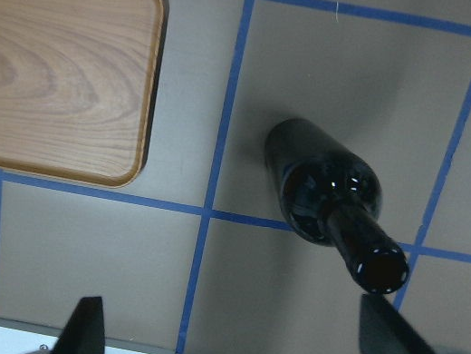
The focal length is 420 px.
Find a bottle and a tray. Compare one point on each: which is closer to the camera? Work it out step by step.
Bottle: at (327, 189), depth ≈ 28.5 cm
Tray: at (32, 54), depth ≈ 44.1 cm
Compare the depths: 28.5 < 44.1
Closer: bottle
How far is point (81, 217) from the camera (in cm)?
48.9
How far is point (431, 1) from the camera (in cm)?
40.9
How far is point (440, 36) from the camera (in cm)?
41.7
